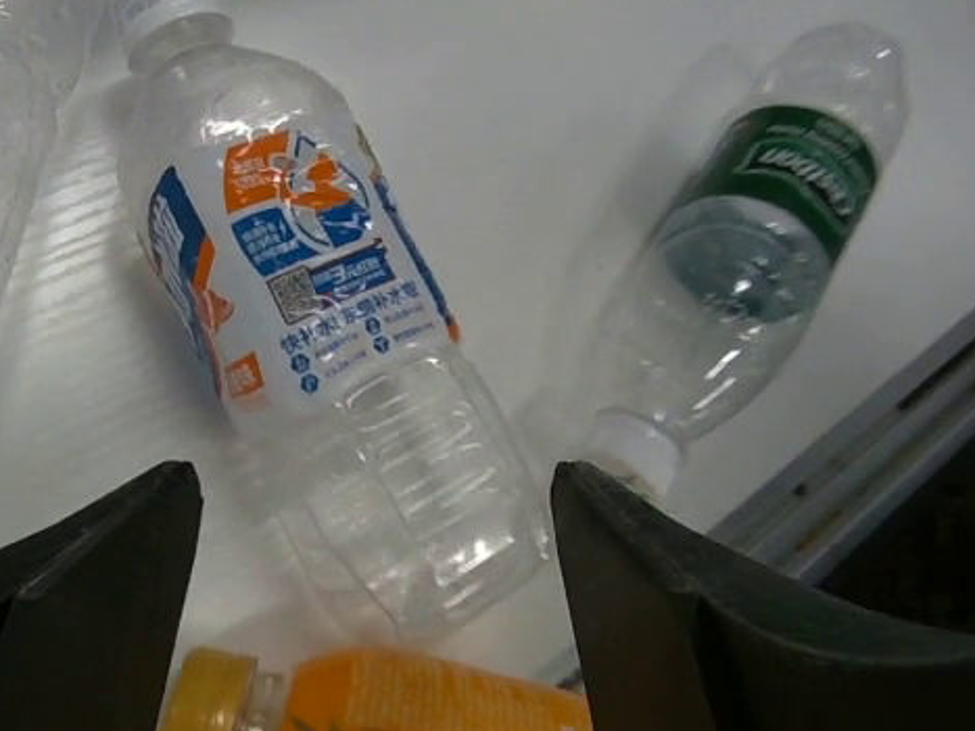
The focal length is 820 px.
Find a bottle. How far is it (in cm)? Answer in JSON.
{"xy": [284, 255], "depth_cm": 20.3}
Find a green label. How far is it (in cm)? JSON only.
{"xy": [790, 157], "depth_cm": 29.2}
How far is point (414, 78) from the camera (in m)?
0.30
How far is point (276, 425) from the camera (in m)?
0.21
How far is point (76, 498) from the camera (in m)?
0.23
